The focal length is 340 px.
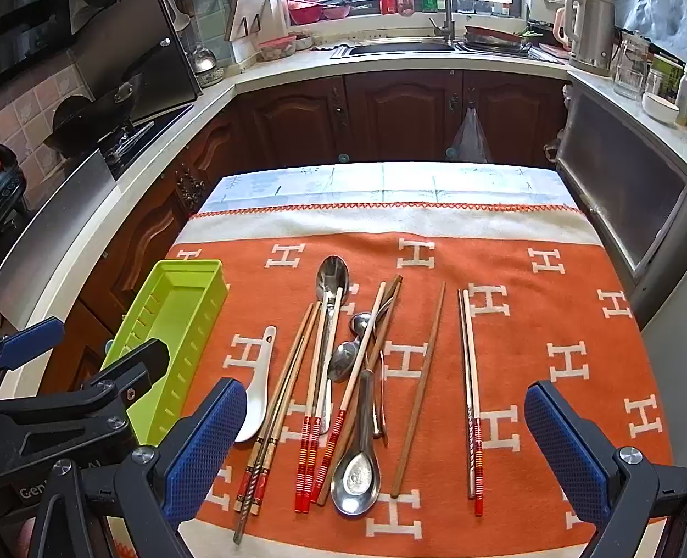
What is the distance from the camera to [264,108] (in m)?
0.996

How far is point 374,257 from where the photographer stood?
0.435 m

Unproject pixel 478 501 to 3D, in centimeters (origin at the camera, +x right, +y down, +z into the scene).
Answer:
(10.9, 19.0, 22.5)

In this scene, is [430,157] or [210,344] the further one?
[430,157]

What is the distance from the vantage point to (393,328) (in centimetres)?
35.9

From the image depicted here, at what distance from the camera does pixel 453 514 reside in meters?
0.223

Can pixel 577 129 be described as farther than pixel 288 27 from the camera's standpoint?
No

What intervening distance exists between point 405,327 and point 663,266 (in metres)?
0.663

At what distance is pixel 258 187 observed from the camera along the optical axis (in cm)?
61.4

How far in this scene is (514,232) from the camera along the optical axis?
16.88 inches

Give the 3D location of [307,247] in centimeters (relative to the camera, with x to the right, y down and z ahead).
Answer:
(-5.0, -4.3, 46.6)

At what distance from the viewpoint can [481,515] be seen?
0.711 ft

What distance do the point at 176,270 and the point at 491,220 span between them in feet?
1.498

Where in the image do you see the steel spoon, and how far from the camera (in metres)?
(357, 479), 0.258 metres

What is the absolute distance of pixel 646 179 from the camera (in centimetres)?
52.7

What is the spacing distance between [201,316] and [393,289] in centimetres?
22.8

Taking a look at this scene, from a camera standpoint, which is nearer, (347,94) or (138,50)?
(138,50)

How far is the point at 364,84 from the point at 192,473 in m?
1.077
